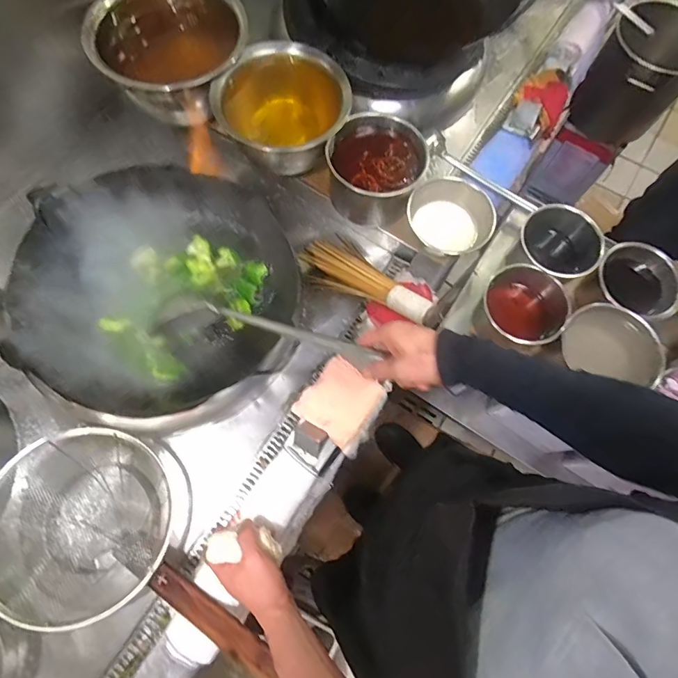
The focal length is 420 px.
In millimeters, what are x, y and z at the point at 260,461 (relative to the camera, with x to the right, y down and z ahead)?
(-152, 237, 821)

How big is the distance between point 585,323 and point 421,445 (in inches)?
33.09

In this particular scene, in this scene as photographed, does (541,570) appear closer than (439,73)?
Yes

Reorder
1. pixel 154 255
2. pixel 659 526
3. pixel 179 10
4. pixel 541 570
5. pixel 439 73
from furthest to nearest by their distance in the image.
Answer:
pixel 439 73 > pixel 179 10 > pixel 154 255 > pixel 541 570 > pixel 659 526

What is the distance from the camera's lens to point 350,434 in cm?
74.7

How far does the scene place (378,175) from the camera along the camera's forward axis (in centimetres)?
81.7

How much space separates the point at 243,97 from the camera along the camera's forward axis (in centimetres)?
85.6

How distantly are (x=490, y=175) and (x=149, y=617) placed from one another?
3.779 feet

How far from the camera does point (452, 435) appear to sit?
1527 millimetres

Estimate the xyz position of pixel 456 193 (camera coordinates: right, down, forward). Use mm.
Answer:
(237, -293, 855)

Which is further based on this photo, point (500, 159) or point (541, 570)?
point (500, 159)

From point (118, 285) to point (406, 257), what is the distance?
57.0cm

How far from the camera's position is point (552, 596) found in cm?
27.5

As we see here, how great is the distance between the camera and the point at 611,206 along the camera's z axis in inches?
71.98

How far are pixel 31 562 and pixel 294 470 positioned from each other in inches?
18.28

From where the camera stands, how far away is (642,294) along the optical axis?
0.85 metres

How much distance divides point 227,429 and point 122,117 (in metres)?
0.79

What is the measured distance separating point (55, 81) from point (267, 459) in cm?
92.9

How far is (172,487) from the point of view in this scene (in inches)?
31.40

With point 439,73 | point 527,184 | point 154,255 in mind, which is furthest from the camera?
point 527,184

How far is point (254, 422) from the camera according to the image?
0.84 metres

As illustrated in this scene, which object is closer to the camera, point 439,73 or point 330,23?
point 330,23

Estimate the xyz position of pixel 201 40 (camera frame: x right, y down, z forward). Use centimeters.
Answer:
(-31.0, -67.4, 95.3)
